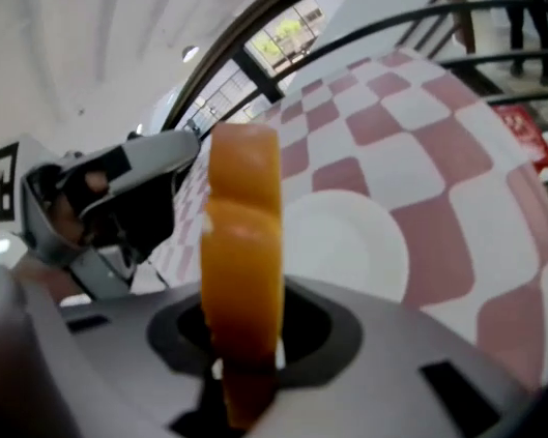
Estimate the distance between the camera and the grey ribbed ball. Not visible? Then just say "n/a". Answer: n/a
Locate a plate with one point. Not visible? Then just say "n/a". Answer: (349,238)
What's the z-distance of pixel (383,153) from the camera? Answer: 16.8cm from the camera.
